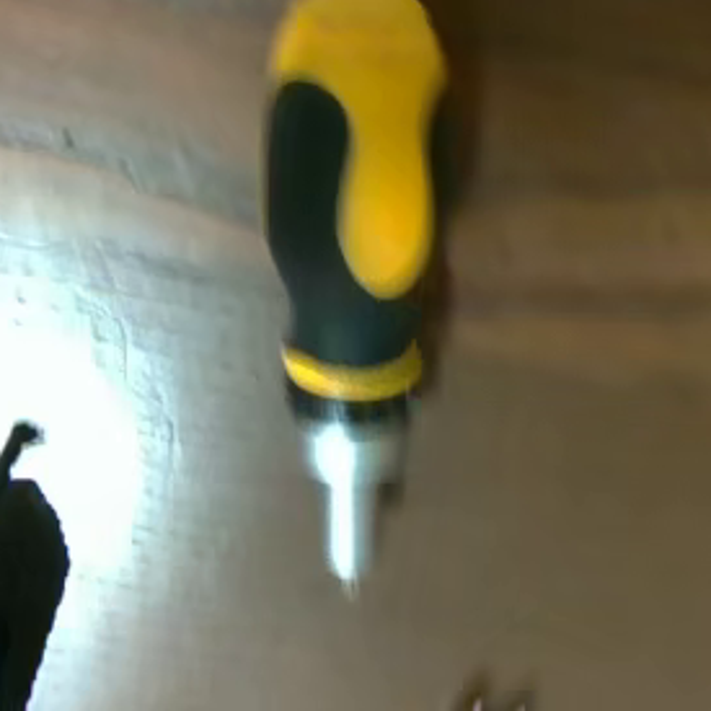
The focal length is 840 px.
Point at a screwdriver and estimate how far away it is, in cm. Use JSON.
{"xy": [355, 68], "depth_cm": 12.3}
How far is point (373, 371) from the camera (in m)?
0.141
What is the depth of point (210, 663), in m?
0.183
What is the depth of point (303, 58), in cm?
12.5
